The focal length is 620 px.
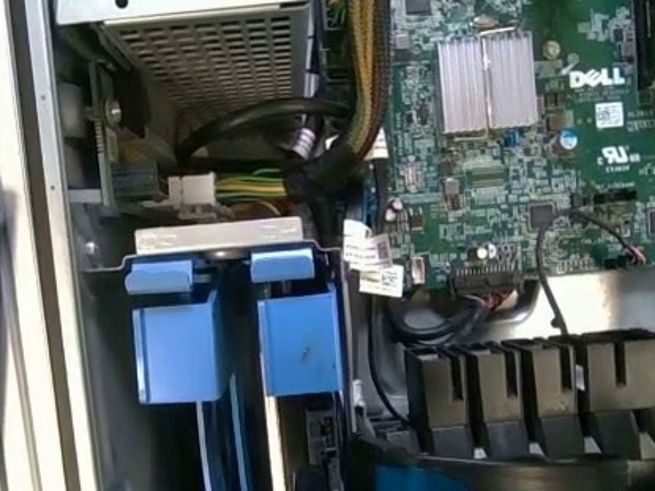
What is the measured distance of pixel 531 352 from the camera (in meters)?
0.234

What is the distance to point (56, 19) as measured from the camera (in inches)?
6.07

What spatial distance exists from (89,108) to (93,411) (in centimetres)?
8.6

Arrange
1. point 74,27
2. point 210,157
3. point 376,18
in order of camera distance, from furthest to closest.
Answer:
point 210,157
point 376,18
point 74,27

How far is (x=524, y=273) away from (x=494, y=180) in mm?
48

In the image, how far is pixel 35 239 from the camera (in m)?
0.320

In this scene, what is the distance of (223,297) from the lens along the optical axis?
0.587 ft

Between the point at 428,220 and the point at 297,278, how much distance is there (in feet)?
0.516

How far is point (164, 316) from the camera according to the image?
16.3 centimetres

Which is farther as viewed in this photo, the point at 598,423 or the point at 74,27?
the point at 598,423

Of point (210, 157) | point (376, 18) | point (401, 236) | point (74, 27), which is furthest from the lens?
point (401, 236)

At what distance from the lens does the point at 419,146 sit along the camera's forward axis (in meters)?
0.307

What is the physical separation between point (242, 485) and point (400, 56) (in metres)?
0.210

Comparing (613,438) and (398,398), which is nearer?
(613,438)

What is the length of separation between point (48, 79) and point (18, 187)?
195 millimetres

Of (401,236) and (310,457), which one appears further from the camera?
(401,236)

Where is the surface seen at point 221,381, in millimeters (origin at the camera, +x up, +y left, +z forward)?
(-38, 29, 169)

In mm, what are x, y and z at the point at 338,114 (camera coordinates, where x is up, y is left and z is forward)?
(48, -4, 235)

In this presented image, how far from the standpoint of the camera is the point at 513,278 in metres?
0.304

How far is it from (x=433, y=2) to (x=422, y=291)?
138mm

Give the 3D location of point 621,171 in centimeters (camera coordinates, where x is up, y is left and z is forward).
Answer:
(3.5, -14.2, 31.2)

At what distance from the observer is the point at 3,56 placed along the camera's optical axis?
32.0cm

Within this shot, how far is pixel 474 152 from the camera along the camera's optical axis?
30.8 cm
